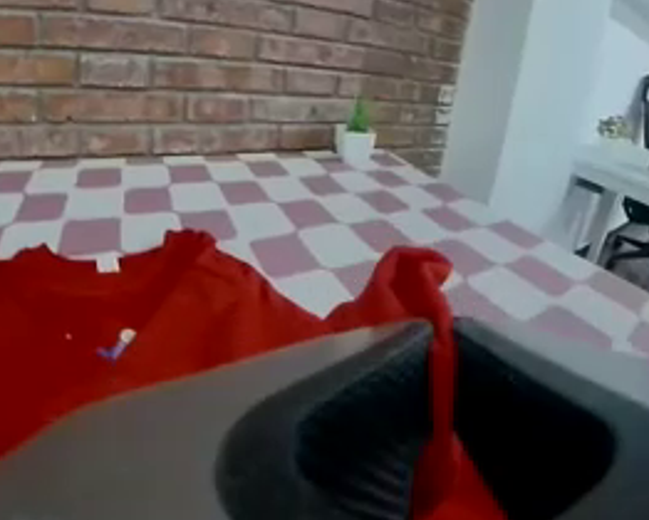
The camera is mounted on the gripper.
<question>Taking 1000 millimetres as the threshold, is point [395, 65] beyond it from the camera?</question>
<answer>no</answer>
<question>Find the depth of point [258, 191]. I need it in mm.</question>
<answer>593 millimetres</answer>
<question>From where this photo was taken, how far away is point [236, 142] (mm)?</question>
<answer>718 millimetres</answer>
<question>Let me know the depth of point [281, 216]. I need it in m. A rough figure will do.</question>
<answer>0.53 metres</answer>
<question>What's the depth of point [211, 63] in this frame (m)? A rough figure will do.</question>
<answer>0.61 metres</answer>
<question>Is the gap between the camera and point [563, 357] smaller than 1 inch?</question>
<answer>no</answer>
